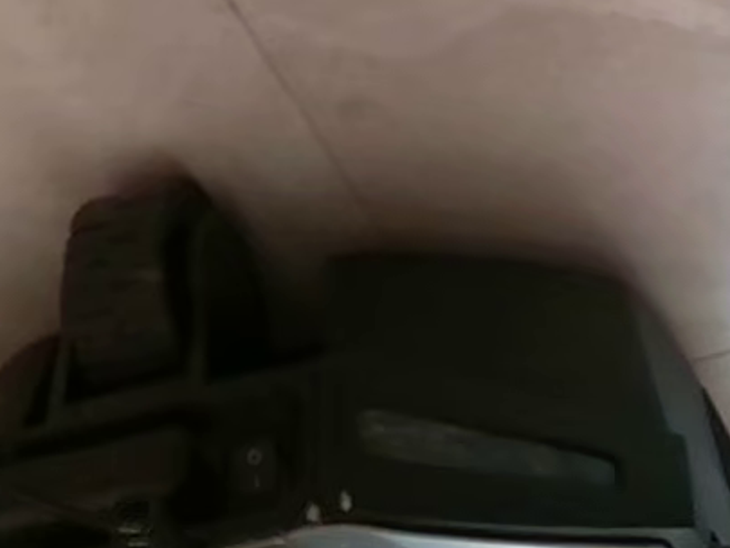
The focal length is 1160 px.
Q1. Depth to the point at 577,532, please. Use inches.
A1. 19.1

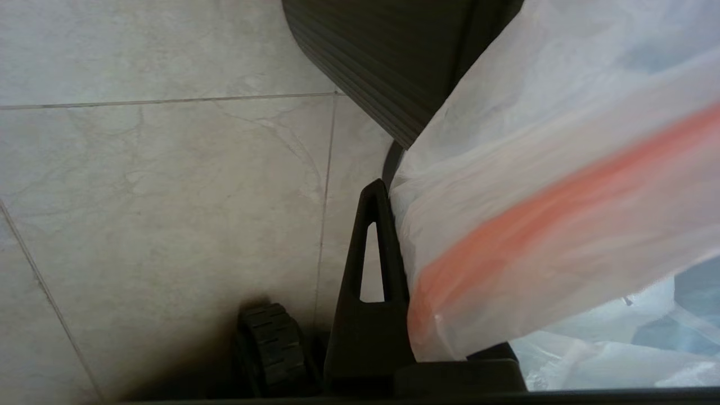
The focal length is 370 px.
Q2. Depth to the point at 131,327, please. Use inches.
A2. 16.8

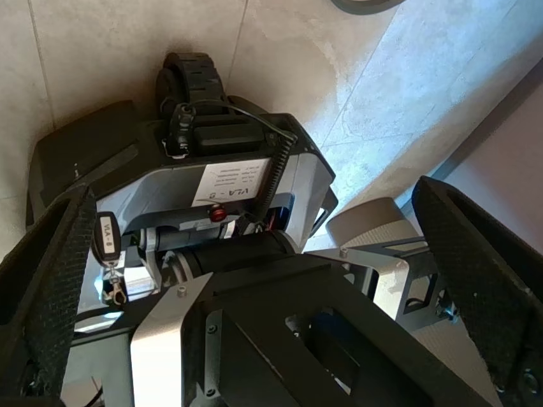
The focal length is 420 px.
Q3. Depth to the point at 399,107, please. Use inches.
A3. 39.4

